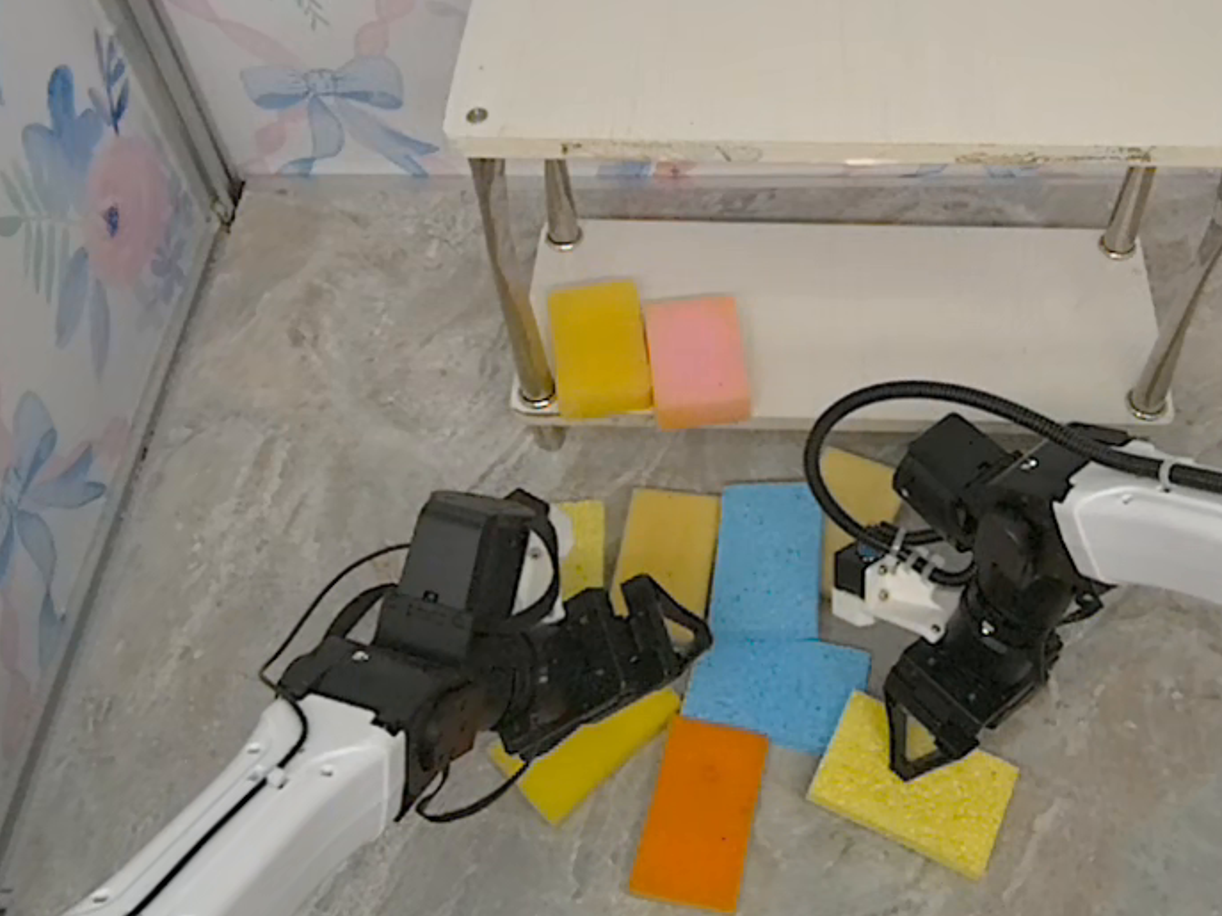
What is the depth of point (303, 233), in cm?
120.0
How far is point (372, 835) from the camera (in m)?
0.585
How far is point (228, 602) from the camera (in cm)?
96.8
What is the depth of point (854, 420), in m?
0.772
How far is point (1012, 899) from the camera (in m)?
0.840
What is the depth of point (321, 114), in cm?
121.1
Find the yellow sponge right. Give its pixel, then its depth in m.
(602, 365), 0.987 m
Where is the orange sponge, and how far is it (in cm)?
(696, 833), 85.6 cm
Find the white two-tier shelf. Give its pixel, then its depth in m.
(998, 146), 0.774 m
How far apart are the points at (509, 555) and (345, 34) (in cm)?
62.3
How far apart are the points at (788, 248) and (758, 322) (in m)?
0.082
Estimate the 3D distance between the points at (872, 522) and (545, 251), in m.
0.393
